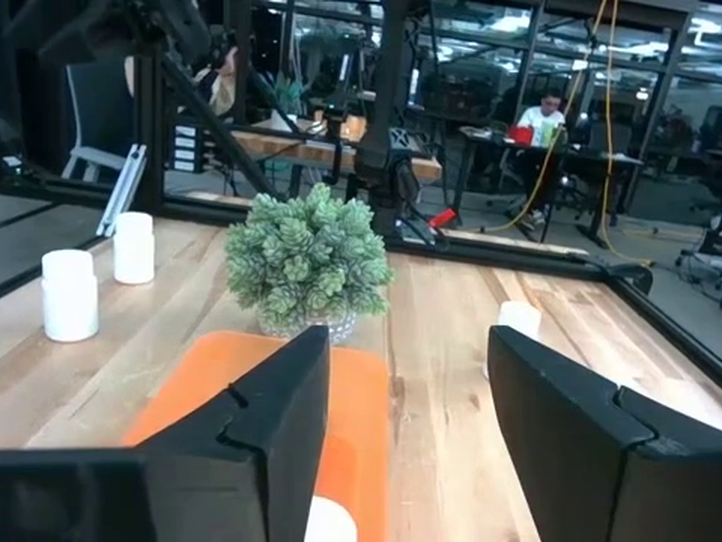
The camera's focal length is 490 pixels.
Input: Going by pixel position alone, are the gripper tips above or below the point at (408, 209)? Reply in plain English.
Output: The gripper tips appear below the point at (408, 209) in the photo.
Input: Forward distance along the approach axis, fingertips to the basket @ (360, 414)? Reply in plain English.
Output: Estimated 211 millimeters.
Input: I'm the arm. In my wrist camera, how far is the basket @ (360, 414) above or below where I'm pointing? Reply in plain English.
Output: Go 176 millimeters down.
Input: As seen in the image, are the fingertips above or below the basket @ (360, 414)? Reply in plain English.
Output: In the image, the fingertips are above the basket @ (360, 414).
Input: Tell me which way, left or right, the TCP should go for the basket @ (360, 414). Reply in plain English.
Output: Left, judging by the image.
